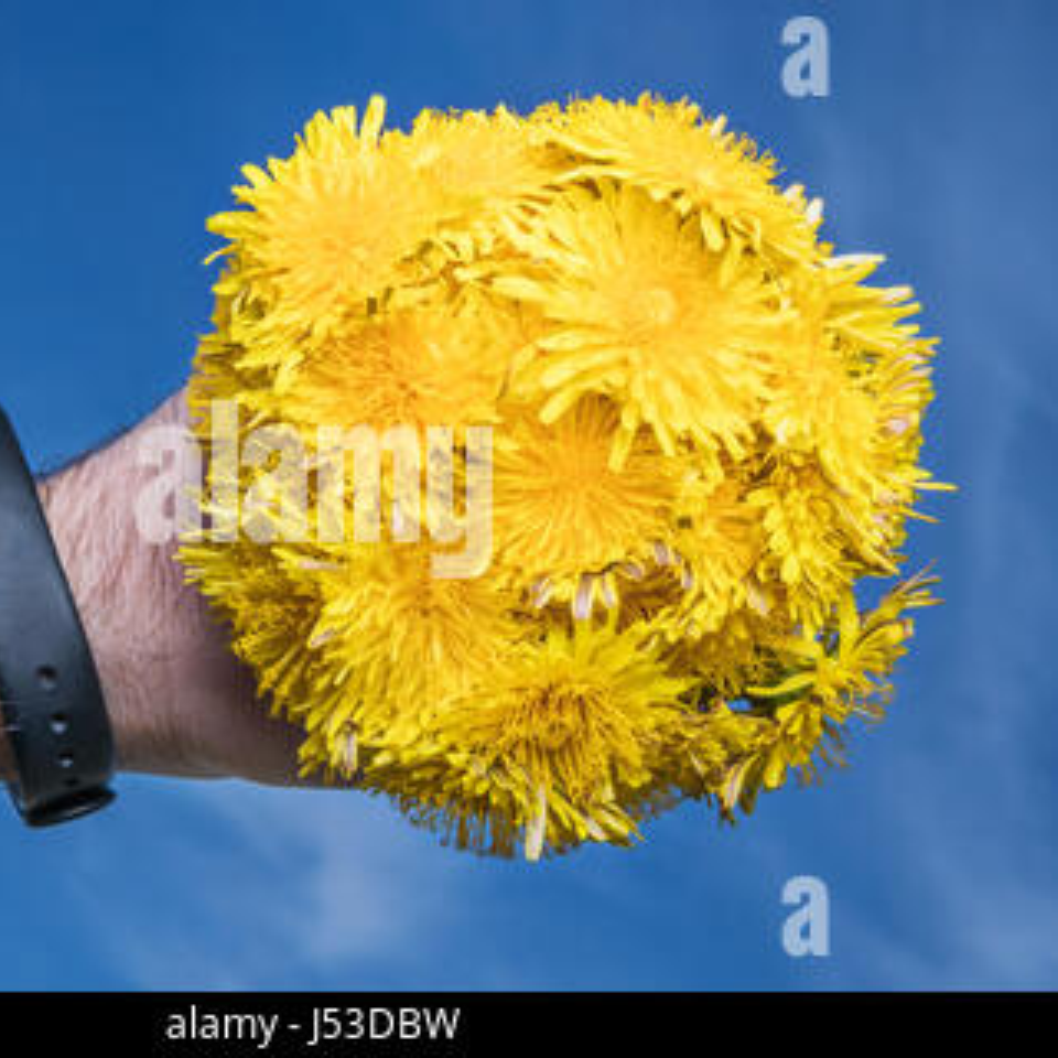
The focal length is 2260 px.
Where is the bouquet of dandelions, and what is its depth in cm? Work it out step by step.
Position in the image: (553, 467)
Edges: (302, 137), (805, 778)
Size in pixels = √((805 − 302)² + (778 − 137)²) = 815 px
Actual size ≈ 12.5 cm
Depth = focal length × actual size ÷ size in pixels = 2260 × 12.5 ÷ 815 = 34.7 cm
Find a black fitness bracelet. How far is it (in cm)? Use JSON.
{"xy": [14, 603], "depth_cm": 37.9}
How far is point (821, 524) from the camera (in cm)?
34.9
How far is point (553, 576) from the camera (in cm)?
33.9
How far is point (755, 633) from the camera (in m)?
0.358
